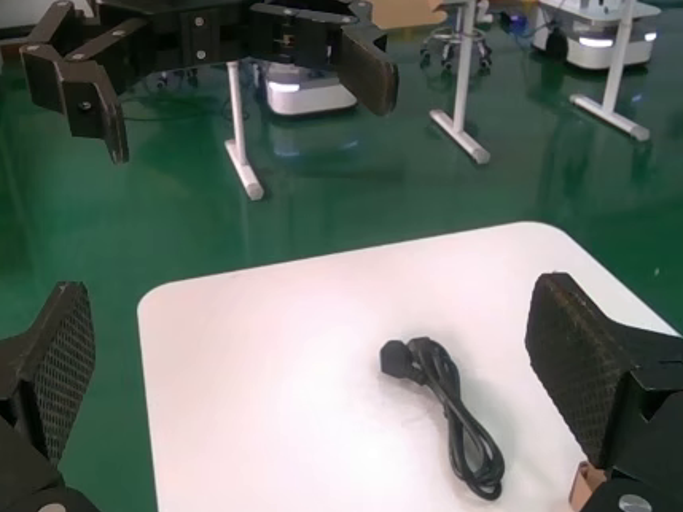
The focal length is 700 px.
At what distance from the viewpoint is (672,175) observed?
10.224ft

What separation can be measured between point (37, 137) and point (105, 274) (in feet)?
4.669

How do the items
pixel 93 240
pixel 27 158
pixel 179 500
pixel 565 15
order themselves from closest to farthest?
pixel 179 500, pixel 93 240, pixel 27 158, pixel 565 15

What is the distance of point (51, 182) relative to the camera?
301.9cm

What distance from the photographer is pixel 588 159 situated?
325.3 cm

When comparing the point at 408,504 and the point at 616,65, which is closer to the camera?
the point at 408,504

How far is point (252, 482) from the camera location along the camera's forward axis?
65.0 centimetres

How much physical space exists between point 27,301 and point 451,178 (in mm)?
1811

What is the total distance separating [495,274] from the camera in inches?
37.88

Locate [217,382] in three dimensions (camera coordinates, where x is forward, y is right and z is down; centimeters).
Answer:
(76.0, -13.9, 14.1)

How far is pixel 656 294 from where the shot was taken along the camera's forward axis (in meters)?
2.386

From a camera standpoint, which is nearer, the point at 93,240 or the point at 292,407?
the point at 292,407

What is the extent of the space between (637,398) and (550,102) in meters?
3.936

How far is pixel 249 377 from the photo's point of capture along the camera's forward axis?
77.0 centimetres

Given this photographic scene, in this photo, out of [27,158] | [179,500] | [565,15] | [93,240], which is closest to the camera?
[179,500]

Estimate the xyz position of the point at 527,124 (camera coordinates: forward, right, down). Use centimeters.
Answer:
(357.3, 91.0, -65.2)

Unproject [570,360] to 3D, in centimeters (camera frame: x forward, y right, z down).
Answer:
(13.9, 4.4, 2.0)

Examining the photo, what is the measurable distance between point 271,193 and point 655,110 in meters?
2.101

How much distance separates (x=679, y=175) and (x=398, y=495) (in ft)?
9.438

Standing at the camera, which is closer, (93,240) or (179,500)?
(179,500)

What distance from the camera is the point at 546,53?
4.493m

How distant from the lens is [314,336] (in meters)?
0.836

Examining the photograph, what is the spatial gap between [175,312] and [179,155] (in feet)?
8.263
